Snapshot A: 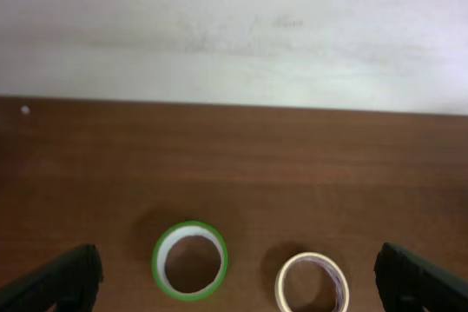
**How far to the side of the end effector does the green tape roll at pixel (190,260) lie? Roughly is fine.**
Left: 7 cm.

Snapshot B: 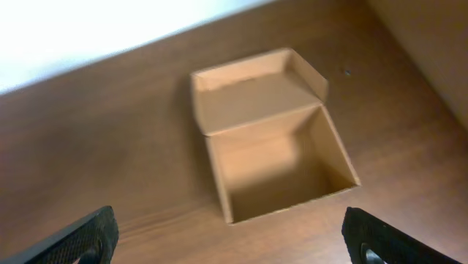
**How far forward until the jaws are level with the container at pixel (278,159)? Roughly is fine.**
31 cm.

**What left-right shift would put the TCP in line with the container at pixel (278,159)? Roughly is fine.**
Right: 8 cm.

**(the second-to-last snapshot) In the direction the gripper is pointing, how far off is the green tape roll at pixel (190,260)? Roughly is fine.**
21 cm.

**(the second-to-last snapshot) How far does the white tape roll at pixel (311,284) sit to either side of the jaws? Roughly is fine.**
Right: 10 cm.

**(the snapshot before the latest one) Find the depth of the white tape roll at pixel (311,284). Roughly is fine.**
38 cm.

